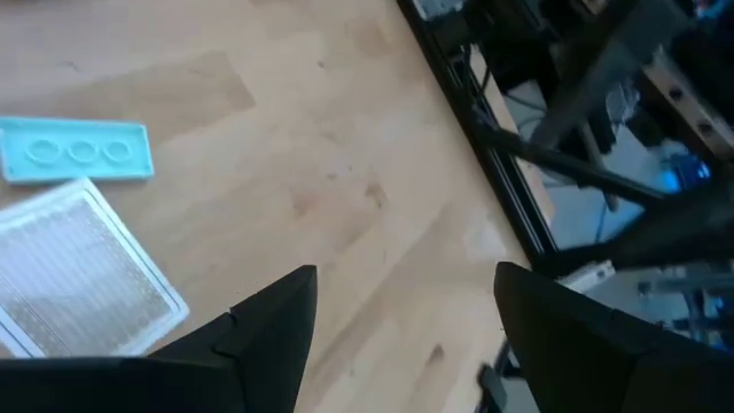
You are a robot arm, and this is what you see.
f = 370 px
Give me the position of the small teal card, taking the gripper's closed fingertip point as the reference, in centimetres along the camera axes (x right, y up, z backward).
(-16.7, 5.1, -8.7)

